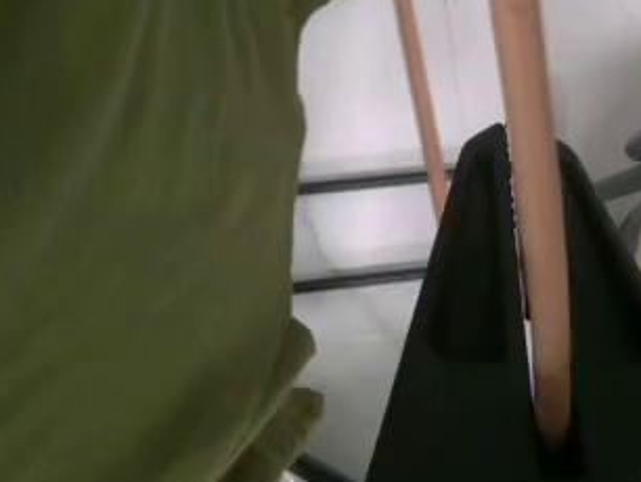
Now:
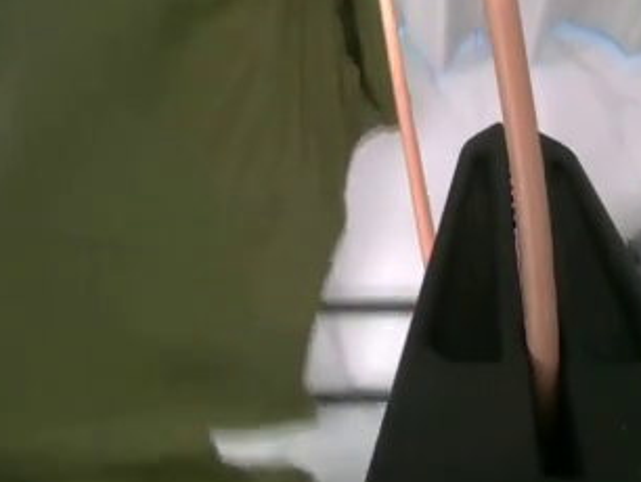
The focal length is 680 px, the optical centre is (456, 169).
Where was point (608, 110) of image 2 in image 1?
out of view
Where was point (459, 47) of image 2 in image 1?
out of view
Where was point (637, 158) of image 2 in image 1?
out of view
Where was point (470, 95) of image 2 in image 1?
out of view
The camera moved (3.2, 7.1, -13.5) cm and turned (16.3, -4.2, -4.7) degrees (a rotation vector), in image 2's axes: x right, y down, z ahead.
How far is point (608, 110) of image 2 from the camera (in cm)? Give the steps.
Match in image 1: out of view, so can't triangulate
Depth ≈ 134.0 cm
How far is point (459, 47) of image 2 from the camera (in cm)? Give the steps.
Match in image 1: out of view, so can't triangulate
Depth ≈ 131.1 cm
